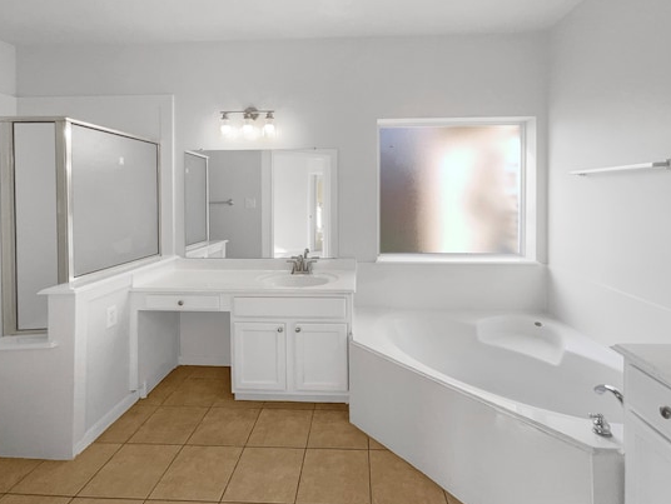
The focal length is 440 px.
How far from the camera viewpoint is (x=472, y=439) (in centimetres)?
177

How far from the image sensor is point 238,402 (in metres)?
2.78

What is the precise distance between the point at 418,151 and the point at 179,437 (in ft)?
7.97

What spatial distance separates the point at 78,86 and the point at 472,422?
3.40m

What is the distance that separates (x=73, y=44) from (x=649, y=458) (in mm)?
3969

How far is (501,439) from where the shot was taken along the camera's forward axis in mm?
1650

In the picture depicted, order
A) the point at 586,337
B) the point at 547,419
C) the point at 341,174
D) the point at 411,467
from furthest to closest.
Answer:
1. the point at 341,174
2. the point at 586,337
3. the point at 411,467
4. the point at 547,419

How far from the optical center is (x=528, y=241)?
3.16m

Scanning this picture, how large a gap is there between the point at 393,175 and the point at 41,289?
2318mm

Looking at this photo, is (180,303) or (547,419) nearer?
(547,419)

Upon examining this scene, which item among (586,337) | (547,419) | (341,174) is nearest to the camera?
(547,419)

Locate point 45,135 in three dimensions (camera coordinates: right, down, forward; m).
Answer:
(-1.45, -0.58, 2.23)

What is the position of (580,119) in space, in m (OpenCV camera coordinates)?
(1.44, -0.78, 2.55)

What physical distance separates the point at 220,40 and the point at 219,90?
344 millimetres

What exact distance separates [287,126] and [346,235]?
2.90ft

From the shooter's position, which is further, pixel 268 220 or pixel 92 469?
pixel 268 220

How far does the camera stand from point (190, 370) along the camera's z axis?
3295mm

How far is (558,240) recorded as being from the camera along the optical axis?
289 centimetres

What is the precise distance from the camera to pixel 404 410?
83.3 inches

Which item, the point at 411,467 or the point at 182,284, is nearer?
the point at 411,467

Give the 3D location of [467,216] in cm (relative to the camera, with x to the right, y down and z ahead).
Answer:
(99, -26, 328)

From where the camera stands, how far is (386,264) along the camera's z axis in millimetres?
3142

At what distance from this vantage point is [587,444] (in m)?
1.37
